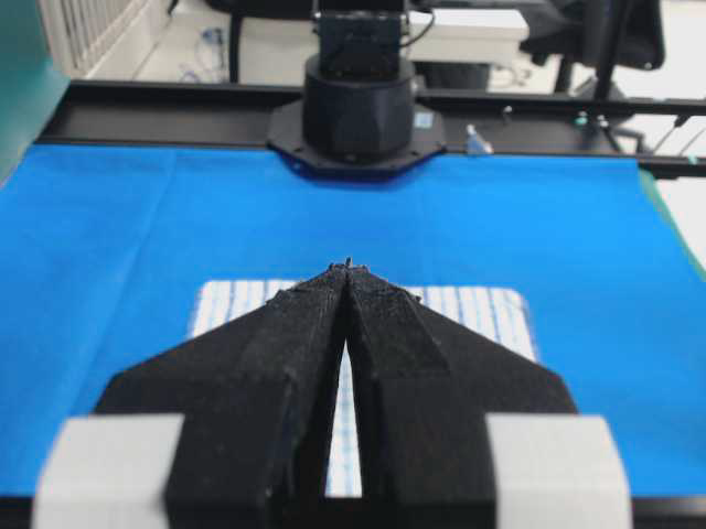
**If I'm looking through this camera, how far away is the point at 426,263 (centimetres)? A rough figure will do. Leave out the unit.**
62

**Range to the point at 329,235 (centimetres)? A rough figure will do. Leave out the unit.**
65

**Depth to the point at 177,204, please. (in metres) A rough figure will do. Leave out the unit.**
0.68

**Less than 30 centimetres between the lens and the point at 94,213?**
no

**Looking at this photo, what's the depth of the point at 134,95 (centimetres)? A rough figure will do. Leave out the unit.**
87

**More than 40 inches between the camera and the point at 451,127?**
no

